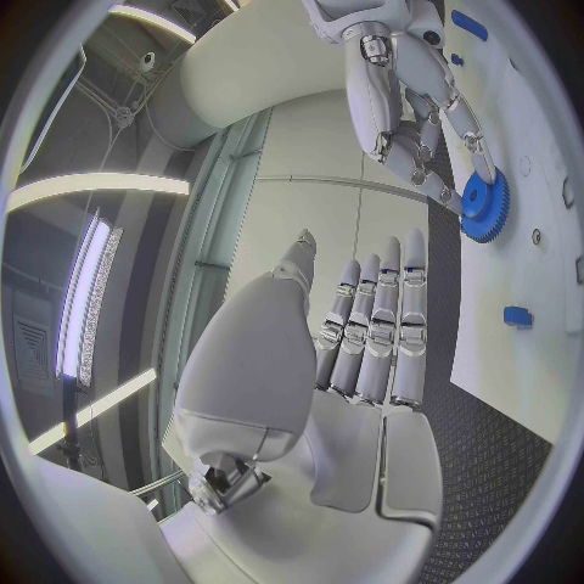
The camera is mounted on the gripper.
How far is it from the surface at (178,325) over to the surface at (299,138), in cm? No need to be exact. That's roughly 186 cm.
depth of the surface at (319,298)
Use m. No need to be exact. 0.90 m, roughly.
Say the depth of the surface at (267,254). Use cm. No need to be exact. It's roughly 103 cm from the lens.
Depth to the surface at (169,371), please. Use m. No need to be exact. The depth is 1.46 m.
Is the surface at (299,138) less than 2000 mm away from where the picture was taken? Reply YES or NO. YES
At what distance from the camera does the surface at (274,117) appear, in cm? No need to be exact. It's 111 cm away.
